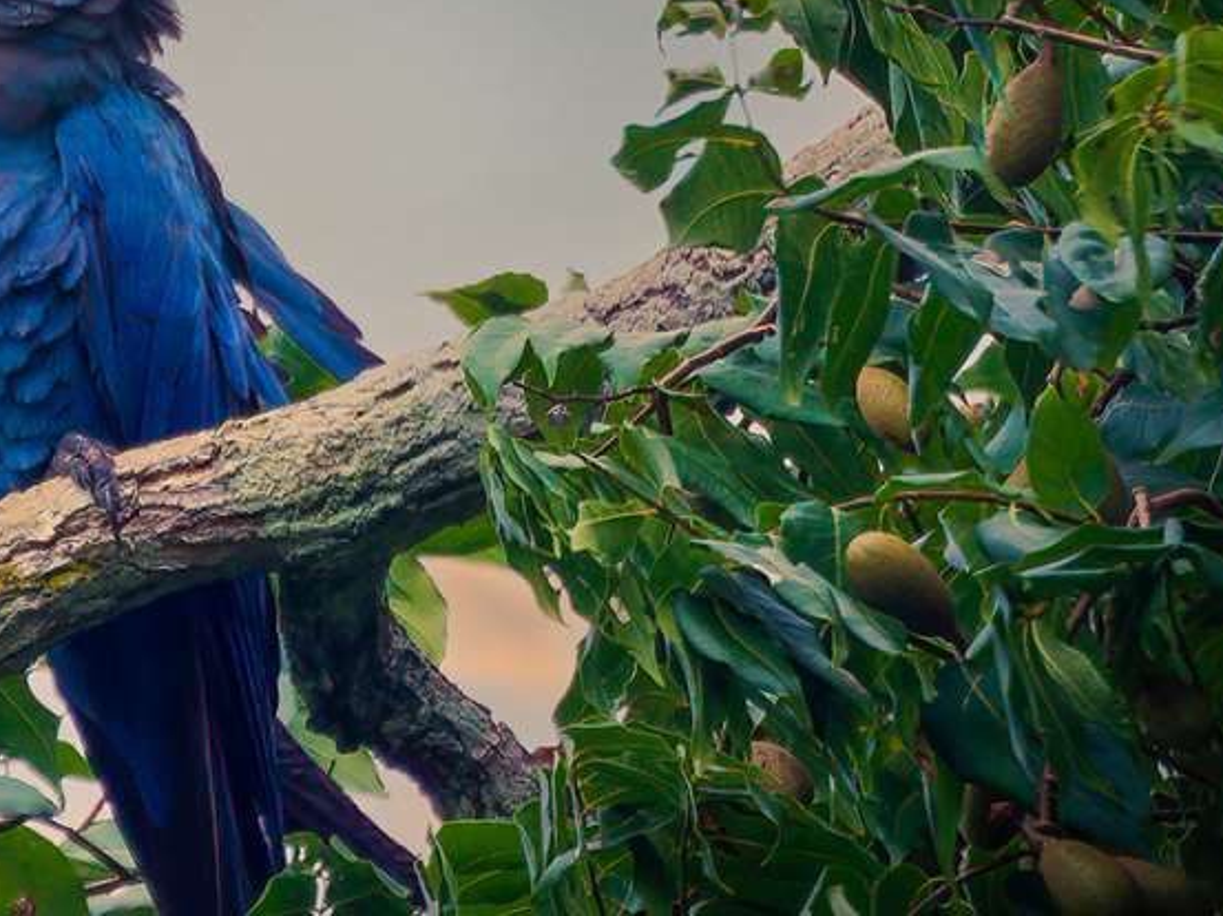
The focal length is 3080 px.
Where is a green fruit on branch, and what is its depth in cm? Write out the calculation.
Position in the image: (1027, 125)
Endpoints: (1007, 184), (1051, 51)
Size in pixels = sqrt((1051 - 1007)^2 + (184 - 51)^2) = 140 px
True size: about 5.0 cm
Depth = focal length * true size / size in pixels = 3080 * 5.0 / 140 = 110.0 cm
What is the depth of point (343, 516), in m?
1.55
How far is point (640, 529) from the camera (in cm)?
113.1
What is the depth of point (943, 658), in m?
1.13
